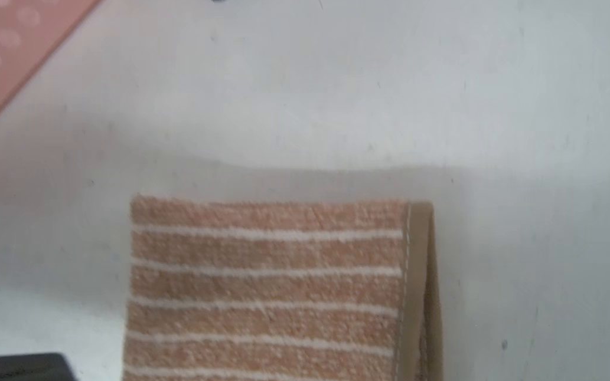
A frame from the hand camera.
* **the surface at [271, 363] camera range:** 16 centimetres.
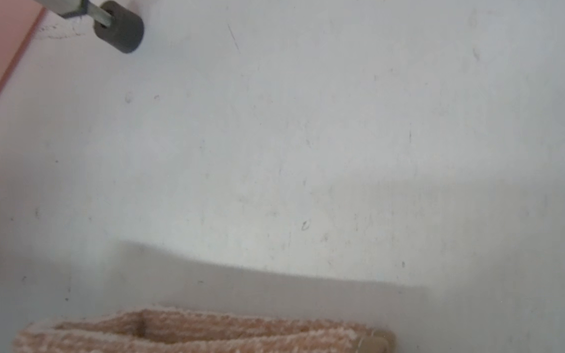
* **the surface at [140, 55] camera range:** 16 centimetres.
